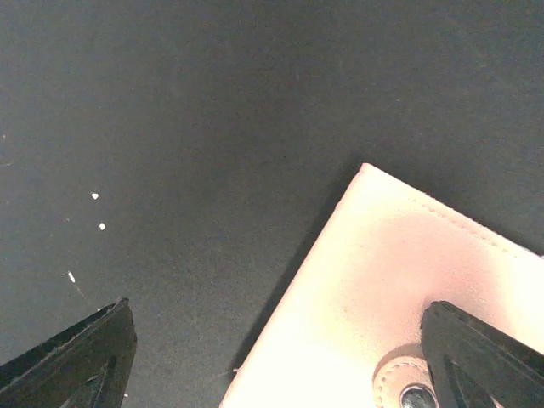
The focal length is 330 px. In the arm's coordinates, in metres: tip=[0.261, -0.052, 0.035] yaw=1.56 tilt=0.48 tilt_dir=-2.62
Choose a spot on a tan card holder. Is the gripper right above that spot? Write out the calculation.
Tan card holder: at (393, 251)
Going straight down, the gripper lands at: (296, 292)
Offset right in the image ≈ 0.034 m
Offset up in the image ≈ 0.016 m
Image right, in the arm's axes = (cos(yaw), sin(yaw)) = (cos(1.56), sin(1.56)) = (0.011, 1.000)
Image up, in the arm's axes = (-sin(yaw), cos(yaw)) = (-1.000, 0.011)
Move = offset right × image right + offset up × image up = 0.034 × (0.011, 1.000) + 0.016 × (-1.000, 0.011) = (-0.016, 0.034) m
Goal = tip + move = (0.261, -0.052) + (-0.016, 0.034) = (0.245, -0.018) m
Distance to move = √((-0.016)² + 0.034²) = 0.038 m
Lined up (within 0.02 m)? 0.038 ≥ 0.02, so no
